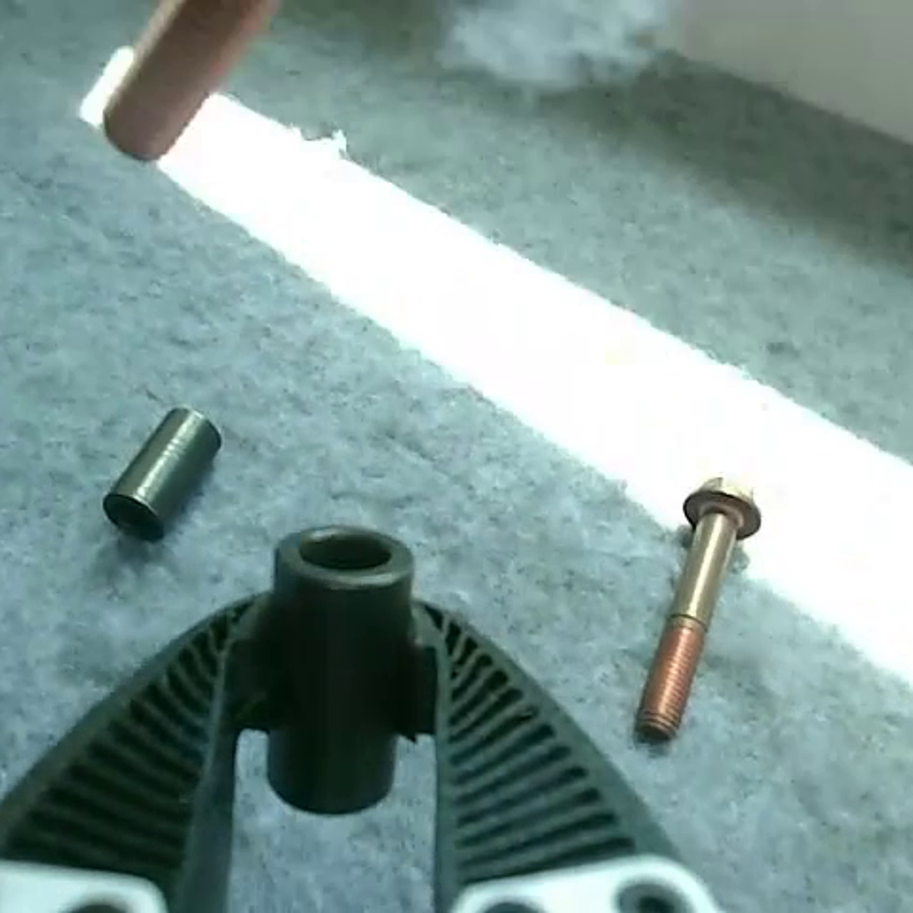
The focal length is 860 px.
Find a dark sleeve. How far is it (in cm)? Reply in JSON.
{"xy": [339, 695], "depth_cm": 11.3}
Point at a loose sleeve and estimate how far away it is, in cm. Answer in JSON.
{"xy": [162, 474], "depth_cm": 22.3}
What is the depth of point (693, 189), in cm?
35.4
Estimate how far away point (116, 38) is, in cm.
41.0
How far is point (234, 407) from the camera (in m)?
0.260
